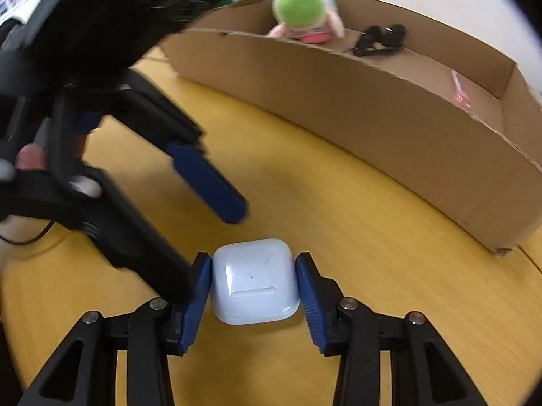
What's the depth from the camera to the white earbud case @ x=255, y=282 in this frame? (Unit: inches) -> 4.0 inches
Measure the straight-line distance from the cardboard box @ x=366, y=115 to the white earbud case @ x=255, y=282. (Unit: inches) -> 4.7 inches
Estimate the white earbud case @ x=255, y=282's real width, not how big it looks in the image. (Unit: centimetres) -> 4.1 centimetres
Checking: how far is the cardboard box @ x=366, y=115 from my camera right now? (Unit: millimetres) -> 130 millimetres
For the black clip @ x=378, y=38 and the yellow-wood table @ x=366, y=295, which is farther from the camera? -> the black clip
